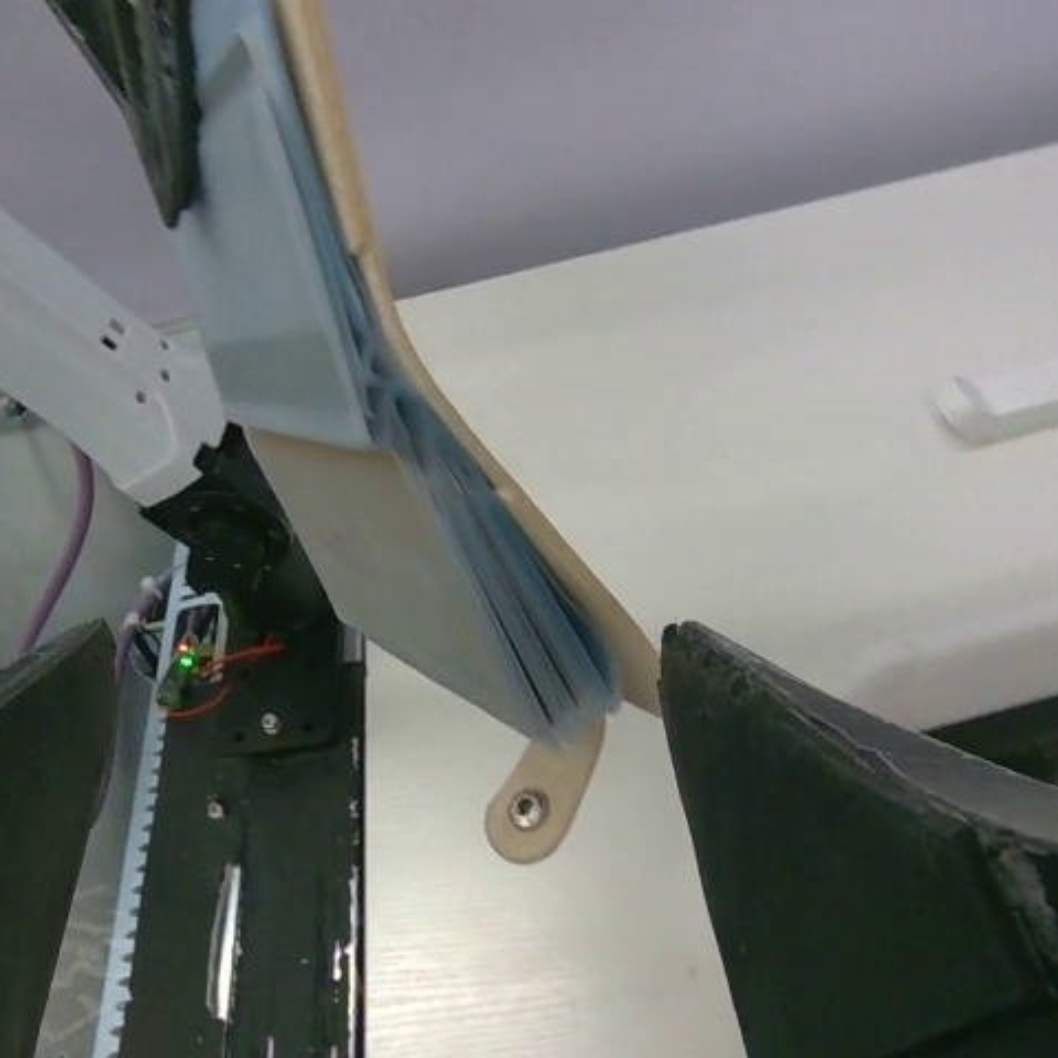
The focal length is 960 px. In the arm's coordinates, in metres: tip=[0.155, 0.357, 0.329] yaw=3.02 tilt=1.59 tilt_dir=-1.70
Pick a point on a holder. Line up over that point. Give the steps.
Holder: pixel (413, 441)
Where the gripper would land: below the image
Offset right in the image ≈ 0.010 m
Offset up in the image ≈ 0.021 m
Image right, in the arm's axes = (cos(yaw), sin(yaw)) = (cos(3.02), sin(3.02)) = (-0.993, 0.121)
Image up, in the arm's axes = (-sin(yaw), cos(yaw)) = (-0.121, -0.993)
Move = offset right * image right + offset up * image up = 0.010 * (-0.993, 0.121) + 0.021 * (-0.121, -0.993) = (-0.012, -0.020) m
New position = tip + move = (0.155, 0.357) + (-0.012, -0.020) = (0.143, 0.337) m
Length of the move = sqrt((-0.012)^2 + (-0.020)^2) = 0.023 m
Already lined up (within 0.02 m)? 0.023 >= 0.02, so no
